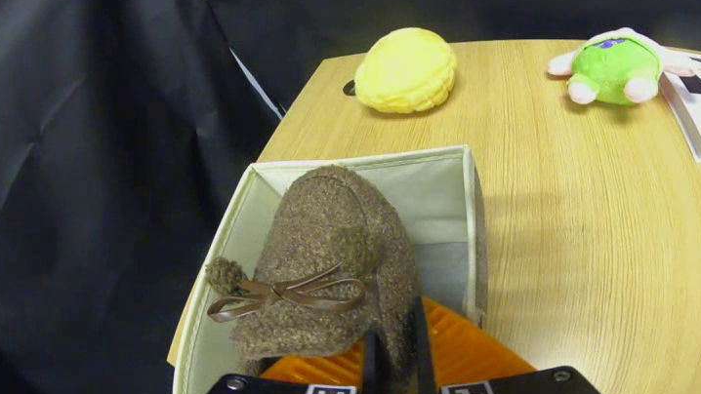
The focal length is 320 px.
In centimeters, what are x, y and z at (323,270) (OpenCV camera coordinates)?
(-1.2, 3.6, 13.3)

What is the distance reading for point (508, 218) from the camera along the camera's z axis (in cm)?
32.6

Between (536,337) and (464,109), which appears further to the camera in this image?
(464,109)

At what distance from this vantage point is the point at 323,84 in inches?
25.68

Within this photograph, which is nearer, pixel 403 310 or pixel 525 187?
pixel 403 310

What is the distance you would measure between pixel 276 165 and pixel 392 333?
0.18m

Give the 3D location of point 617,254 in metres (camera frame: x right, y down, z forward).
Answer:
(0.272, 0.078, 0.243)

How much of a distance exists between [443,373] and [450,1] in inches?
28.88

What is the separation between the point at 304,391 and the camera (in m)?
0.07

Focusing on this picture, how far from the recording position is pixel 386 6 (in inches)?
24.18

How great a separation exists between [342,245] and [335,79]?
59.8cm

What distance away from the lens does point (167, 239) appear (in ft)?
2.44

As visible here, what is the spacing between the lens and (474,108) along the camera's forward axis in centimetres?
44.2

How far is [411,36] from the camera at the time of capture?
0.43m

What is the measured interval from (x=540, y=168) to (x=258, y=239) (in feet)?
1.08

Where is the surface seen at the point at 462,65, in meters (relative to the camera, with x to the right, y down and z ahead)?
(0.200, -0.274, 0.512)

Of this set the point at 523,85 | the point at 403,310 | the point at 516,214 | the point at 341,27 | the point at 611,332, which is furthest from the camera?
the point at 341,27

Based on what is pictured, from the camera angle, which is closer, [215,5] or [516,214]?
[516,214]

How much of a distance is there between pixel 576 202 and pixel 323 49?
772 millimetres

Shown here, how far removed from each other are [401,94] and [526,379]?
1.382 ft

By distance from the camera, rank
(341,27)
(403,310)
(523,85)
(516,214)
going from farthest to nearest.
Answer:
1. (341,27)
2. (523,85)
3. (516,214)
4. (403,310)

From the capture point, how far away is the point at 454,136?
429 mm

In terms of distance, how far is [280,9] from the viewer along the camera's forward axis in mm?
710
